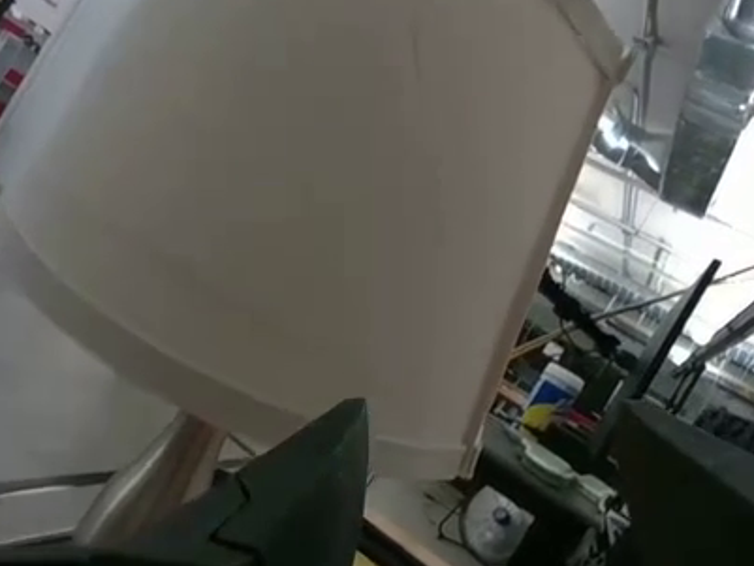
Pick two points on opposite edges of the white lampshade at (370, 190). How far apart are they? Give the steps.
Physical span ≈ 19.0 cm
Opposite edges: (90, 78), (544, 260)
Span in the image = √((544 − 90)² + (260 − 78)²) = 489 px
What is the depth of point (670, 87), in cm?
341.5
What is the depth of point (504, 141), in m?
0.233
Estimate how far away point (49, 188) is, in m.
0.217
